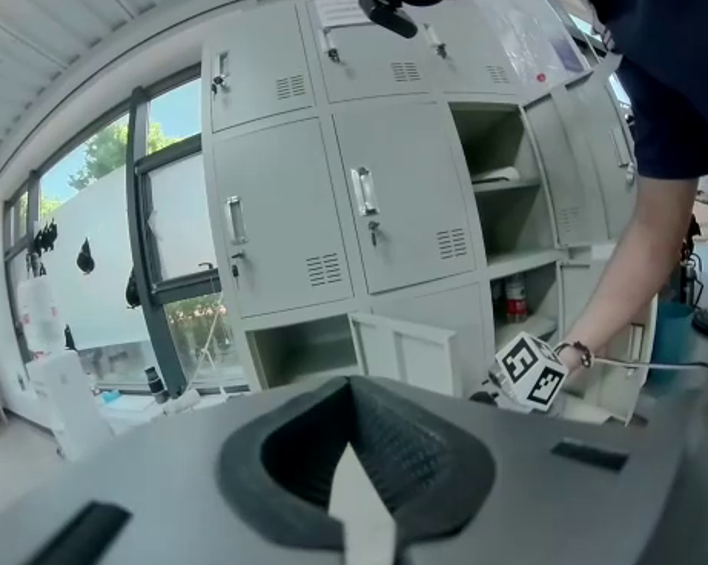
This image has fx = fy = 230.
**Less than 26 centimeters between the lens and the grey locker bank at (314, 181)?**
no

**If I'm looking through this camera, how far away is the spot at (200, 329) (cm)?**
123.9 centimeters

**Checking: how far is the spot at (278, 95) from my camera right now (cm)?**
42.9 centimeters

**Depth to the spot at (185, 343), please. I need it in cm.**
124.5 centimeters

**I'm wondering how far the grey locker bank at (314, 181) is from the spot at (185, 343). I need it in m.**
1.391 meters

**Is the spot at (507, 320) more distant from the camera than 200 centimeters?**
no

